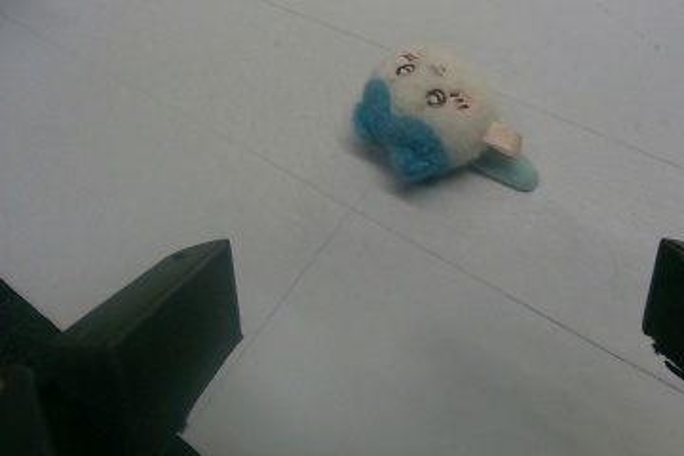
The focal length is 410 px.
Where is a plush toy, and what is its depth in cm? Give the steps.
Pixel: (432, 113)
Edges: (379, 65), (493, 179)
Size in pixels = sqrt((493 - 379)^2 + (179 - 65)^2) = 161 px
Actual size: about 7.1 cm
Distance = focal length * actual size / size in pixels = 410 * 7.1 / 161 = 18.1 cm
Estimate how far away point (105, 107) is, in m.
0.223
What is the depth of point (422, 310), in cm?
16.3
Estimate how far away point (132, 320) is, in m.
0.061
